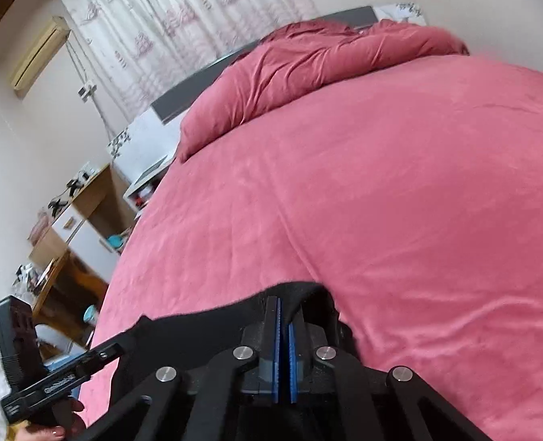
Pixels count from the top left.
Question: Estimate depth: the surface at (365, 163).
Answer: 39.7 cm.

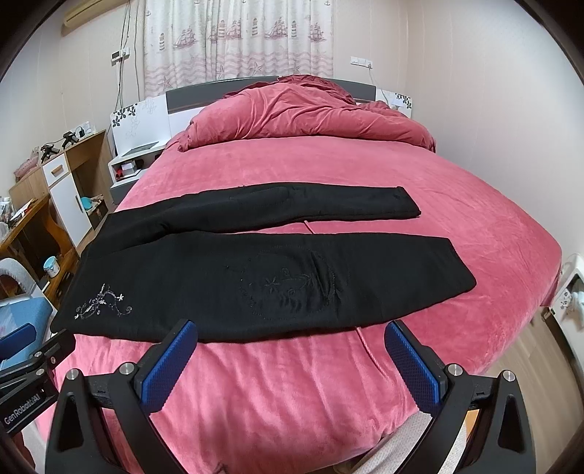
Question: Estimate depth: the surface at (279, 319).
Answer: 28.9 cm.

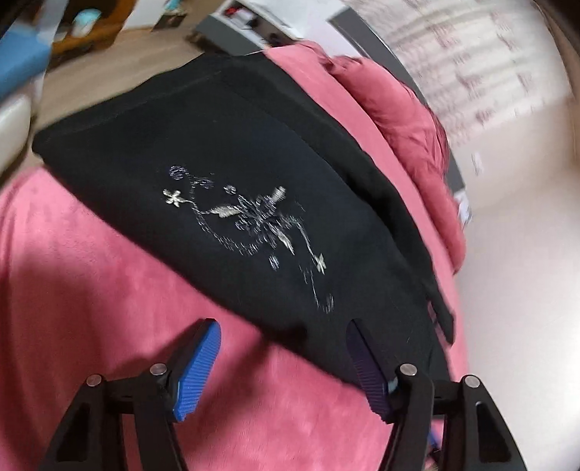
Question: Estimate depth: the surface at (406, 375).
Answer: 6.3 cm.

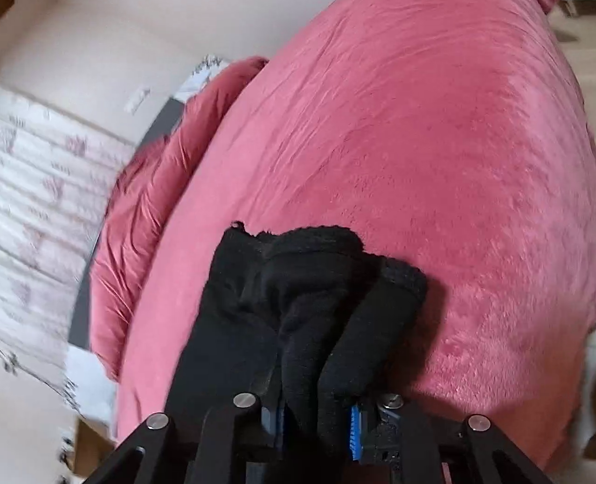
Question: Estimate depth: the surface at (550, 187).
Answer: 8.3 cm.

